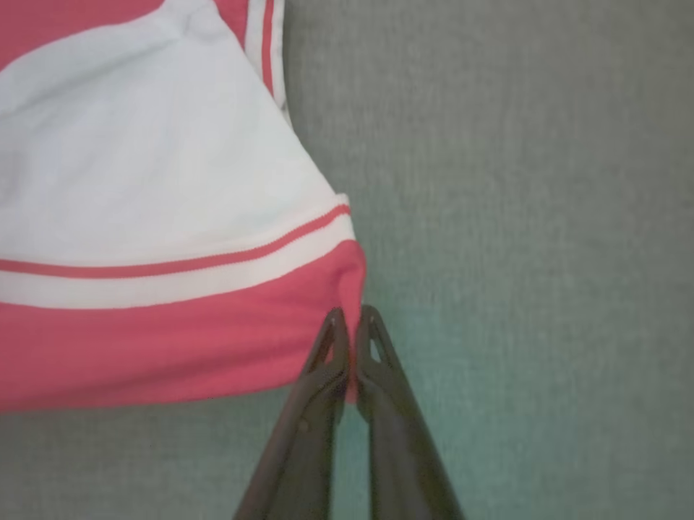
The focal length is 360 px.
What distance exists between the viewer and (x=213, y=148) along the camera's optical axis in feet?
0.410

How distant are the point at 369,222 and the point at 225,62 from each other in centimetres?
7.9

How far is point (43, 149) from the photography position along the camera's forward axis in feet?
0.413

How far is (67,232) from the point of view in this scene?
12.0 cm

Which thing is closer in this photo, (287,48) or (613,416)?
(613,416)

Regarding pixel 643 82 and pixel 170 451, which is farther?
pixel 643 82

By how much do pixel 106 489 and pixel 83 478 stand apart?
0.010 m

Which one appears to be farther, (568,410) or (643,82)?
(643,82)

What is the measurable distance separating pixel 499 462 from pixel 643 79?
195 mm

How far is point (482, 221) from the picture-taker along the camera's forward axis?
0.503 feet

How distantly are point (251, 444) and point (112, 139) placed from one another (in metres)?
0.123

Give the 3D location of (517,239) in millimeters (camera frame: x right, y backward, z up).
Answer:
(73, -153, 9)

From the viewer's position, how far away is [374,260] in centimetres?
14.7

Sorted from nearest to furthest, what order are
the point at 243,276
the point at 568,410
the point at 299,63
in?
the point at 243,276, the point at 568,410, the point at 299,63

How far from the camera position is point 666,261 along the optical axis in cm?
15.6

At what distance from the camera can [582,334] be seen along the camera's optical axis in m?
0.147

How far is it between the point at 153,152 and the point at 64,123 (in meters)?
0.036

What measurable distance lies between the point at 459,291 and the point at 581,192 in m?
0.073

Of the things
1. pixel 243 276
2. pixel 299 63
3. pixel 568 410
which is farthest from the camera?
pixel 299 63

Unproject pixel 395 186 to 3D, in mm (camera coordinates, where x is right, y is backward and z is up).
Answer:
(20, -154, 31)

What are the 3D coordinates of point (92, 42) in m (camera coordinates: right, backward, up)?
(-0.094, -0.134, 0.081)

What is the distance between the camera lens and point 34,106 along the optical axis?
129 millimetres

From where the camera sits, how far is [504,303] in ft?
0.483
